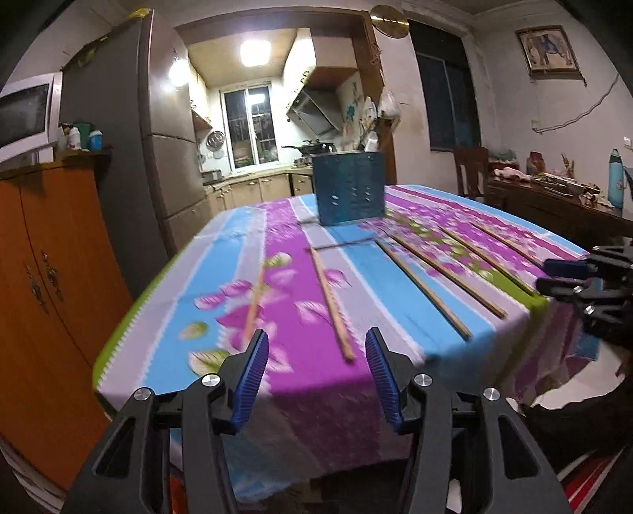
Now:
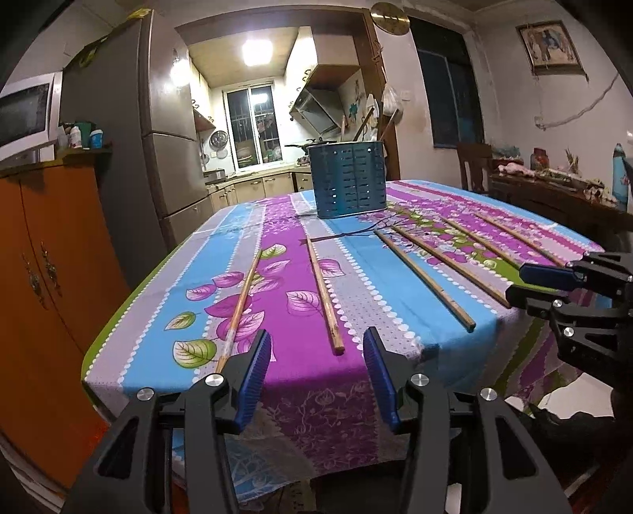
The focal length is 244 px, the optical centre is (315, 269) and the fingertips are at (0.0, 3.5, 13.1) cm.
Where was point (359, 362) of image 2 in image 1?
[367, 369]
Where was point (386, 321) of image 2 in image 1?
[390, 331]
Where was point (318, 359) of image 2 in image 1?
[329, 368]
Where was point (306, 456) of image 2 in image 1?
[315, 455]
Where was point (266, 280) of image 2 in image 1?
[274, 290]
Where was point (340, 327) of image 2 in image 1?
[349, 338]
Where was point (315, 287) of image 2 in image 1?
[322, 298]
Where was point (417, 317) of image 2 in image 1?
[419, 328]
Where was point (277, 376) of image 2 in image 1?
[293, 384]
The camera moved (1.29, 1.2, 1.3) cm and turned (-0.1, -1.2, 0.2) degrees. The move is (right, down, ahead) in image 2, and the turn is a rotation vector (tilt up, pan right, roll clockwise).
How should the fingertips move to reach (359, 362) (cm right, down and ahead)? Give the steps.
In image 1: (367, 369)
Lens distortion: too large to triangulate
Depth ~ 14.7 cm
Right of the camera ~ 2.8 cm
Down from the camera ~ 6.0 cm
Offset = (right, down, depth) - fingertips = (2.8, 6.0, 14.7) - (0.0, 3.5, 13.1) = (2.8, 2.5, 1.6) cm
Is that point where the fingertips would close? no
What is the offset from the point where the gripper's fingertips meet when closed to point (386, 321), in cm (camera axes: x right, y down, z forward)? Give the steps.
In image 1: (390, 331)
Lens distortion: too large to triangulate
Depth ~ 17.9 cm
Right of the camera ~ 5.4 cm
Down from the camera ~ 4.0 cm
Offset = (right, down, depth) - fingertips = (5.4, 4.0, 17.9) - (0.0, 3.5, 13.1) = (5.4, 0.5, 4.8) cm
Is that point where the fingertips would close? no
